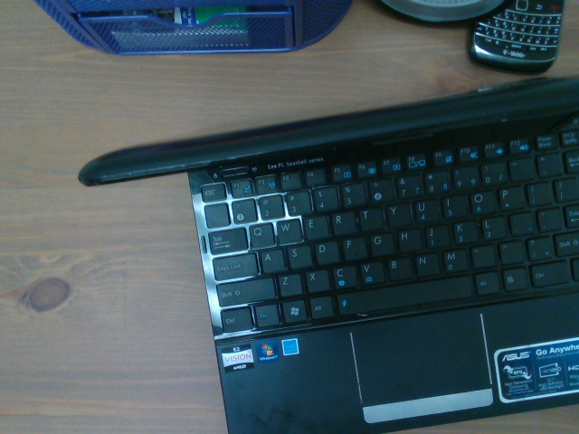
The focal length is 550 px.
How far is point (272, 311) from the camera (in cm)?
34.4
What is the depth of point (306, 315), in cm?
34.4
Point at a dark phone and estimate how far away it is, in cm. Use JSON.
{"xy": [517, 35], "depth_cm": 36.8}
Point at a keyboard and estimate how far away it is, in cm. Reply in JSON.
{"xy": [380, 239], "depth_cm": 34.6}
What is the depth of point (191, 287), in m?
0.370
